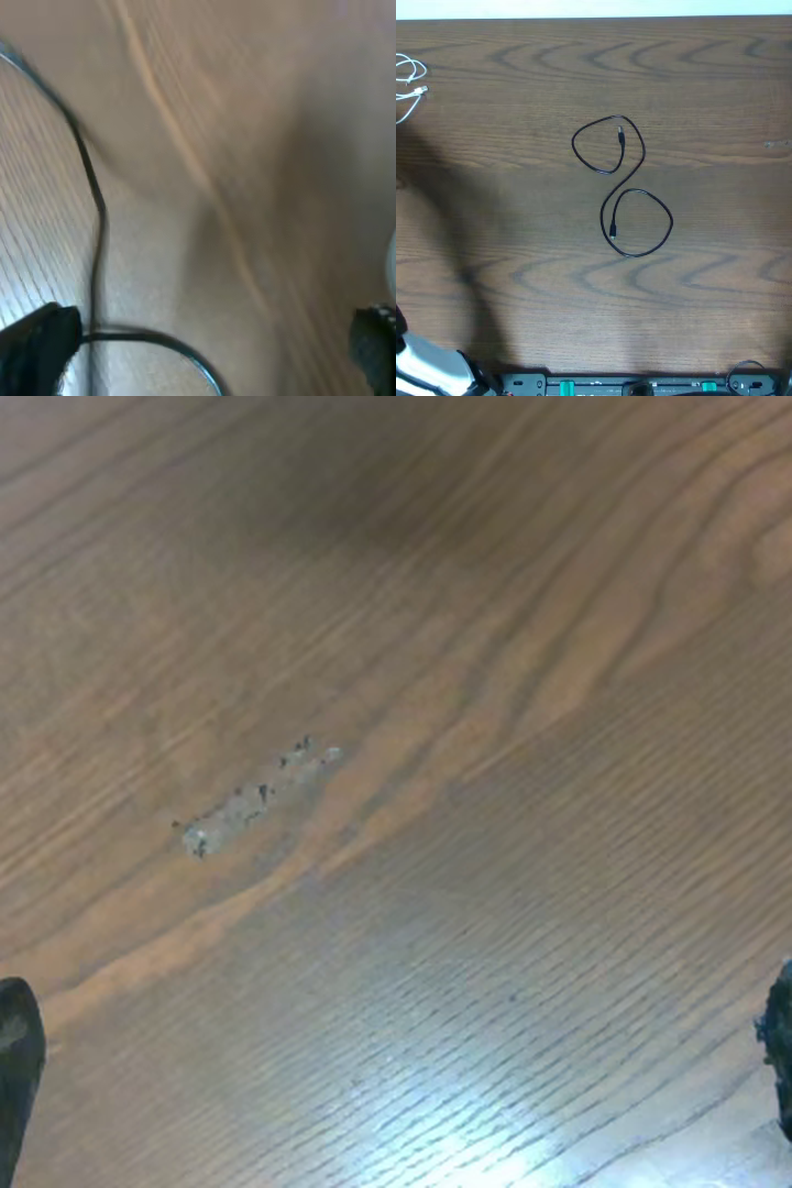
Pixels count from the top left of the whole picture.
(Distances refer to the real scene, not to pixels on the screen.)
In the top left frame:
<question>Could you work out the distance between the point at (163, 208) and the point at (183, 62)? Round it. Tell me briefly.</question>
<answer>Looks like 11 cm.</answer>
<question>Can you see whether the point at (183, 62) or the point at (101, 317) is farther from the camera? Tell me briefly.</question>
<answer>That would be the point at (183, 62).</answer>
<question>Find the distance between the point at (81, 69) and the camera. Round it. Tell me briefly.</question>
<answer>It's roughly 25 cm from the lens.</answer>
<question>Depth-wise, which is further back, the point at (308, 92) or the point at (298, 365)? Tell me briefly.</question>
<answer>The point at (308, 92) is the farther one.</answer>
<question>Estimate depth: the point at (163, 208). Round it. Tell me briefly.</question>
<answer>That's 24 cm.</answer>
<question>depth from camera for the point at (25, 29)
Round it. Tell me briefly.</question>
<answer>That's 25 cm.</answer>
